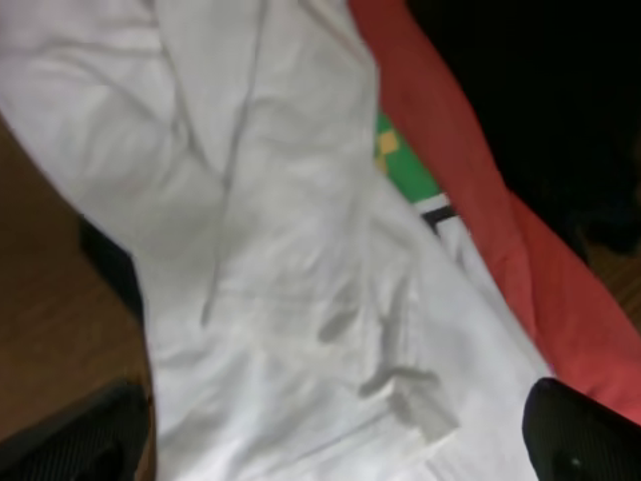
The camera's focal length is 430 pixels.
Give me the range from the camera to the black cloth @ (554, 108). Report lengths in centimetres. 22.4 cm
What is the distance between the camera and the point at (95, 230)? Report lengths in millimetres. 220 mm
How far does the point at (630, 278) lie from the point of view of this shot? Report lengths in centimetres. 23.2 cm
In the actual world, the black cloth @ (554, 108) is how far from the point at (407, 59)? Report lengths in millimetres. 84 mm
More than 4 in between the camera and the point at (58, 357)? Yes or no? yes
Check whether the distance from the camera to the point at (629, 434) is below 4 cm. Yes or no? no
